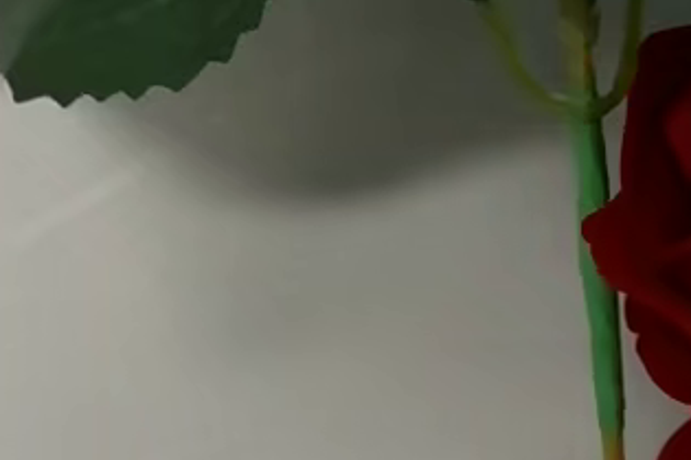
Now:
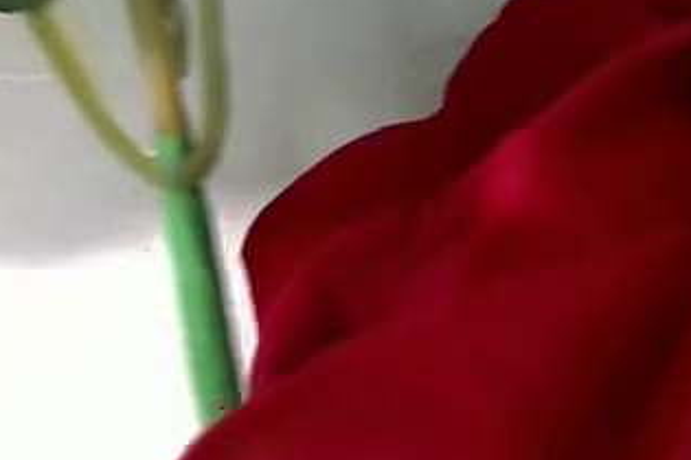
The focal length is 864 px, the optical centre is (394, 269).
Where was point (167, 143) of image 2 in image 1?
[582, 90]
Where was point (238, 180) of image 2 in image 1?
[540, 139]
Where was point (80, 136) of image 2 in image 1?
[406, 110]
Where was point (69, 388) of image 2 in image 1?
[398, 315]
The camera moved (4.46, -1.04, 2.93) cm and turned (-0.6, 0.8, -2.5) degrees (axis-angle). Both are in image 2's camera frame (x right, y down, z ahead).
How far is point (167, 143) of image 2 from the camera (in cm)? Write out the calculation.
In image 1: (582, 90)
Lens distortion: small
Corrected for the turn = (582, 90) rotated by (0.6, -0.8, 2.5) degrees = (578, 89)
Parallax in x = 578 - 167 = 411 px
Pixels from centre = 578 - 394 = 184 px
Depth = (focal length * move right - pixels from centre * move ahead) / parallax = (864 * 4.46 - 184 * 2.93) / 411 = (3853.44 - 539.12) / 411 = 3314.32 / 411 = 8.1 cm
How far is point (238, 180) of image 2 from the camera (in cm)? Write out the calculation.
In image 1: (540, 139)
Lens distortion: small
Corrected for the turn = (540, 139) rotated by (0.6, -0.8, 2.5) degrees = (534, 136)
Parallax in x = 534 - 238 = 296 px
Pixels from centre = 534 - 394 = 140 px
Depth = (focal length * move right - pixels from centre * move ahead) / parallax = (864 * 4.46 - 140 * 2.93) / 296 = (3853.44 - 410.2) / 296 = 3443.24 / 296 = 11.6 cm
